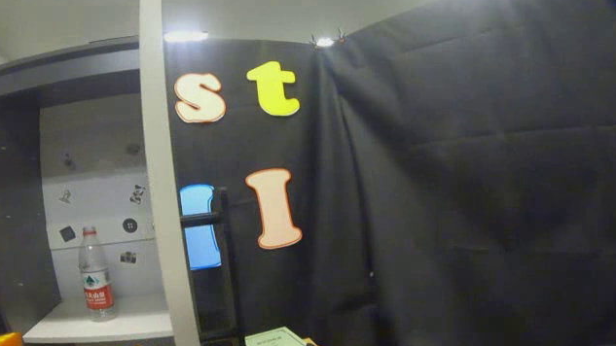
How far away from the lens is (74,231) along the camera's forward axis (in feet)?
2.05

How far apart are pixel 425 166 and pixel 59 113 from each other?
1.10 meters

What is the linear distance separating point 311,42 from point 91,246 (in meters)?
1.27

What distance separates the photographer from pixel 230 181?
1.02 m

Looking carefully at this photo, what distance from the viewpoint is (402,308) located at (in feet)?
3.10

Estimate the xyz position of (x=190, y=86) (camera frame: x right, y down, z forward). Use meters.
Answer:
(-0.400, -0.371, 1.035)

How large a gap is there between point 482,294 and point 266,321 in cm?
73.4

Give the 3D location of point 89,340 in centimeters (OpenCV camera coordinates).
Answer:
(-37.9, 33.6, 37.7)

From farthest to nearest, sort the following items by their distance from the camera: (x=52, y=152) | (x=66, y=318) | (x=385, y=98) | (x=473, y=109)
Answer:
(x=385, y=98), (x=473, y=109), (x=52, y=152), (x=66, y=318)

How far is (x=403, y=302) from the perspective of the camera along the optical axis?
950 millimetres

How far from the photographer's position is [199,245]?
91.1 cm

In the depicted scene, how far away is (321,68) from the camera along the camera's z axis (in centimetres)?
127.1

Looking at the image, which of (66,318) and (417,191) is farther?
(417,191)

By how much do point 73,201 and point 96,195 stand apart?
0.07 metres

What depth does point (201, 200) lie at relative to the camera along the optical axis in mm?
954

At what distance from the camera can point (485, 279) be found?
77.6cm

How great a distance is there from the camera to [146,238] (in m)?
0.71

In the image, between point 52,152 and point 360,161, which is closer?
point 52,152

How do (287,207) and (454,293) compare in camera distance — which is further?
(287,207)

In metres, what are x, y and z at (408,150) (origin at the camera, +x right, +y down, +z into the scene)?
(0.333, -0.093, 0.996)

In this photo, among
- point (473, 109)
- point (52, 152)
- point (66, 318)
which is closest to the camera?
point (66, 318)

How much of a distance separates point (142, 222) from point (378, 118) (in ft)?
2.80

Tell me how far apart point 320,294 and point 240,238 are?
0.38 meters
